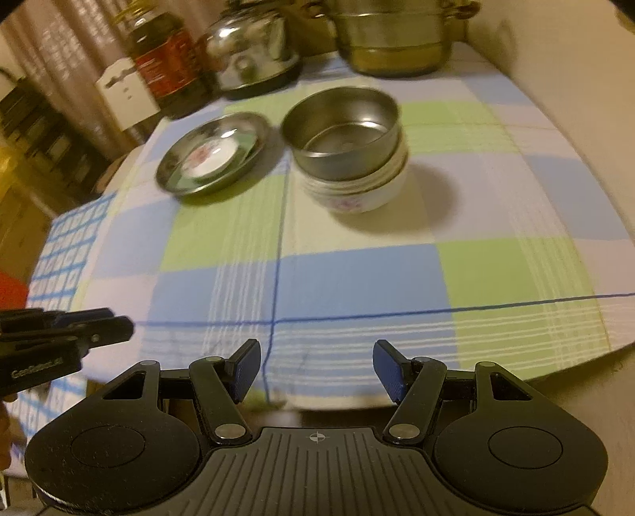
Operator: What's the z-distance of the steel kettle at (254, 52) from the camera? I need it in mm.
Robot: 490 millimeters.
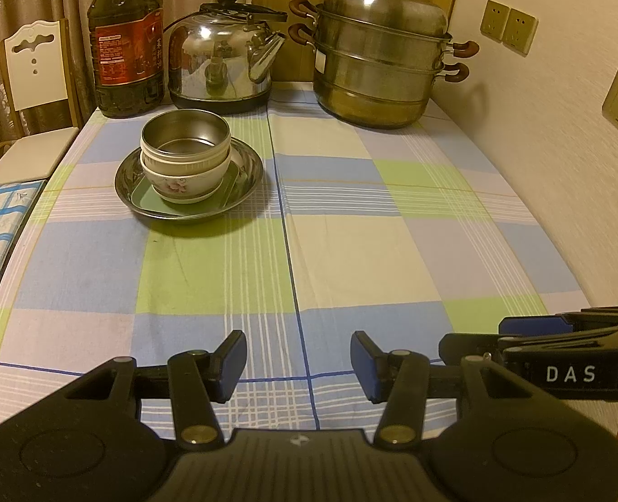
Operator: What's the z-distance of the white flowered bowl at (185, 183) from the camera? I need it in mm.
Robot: 383 millimeters.
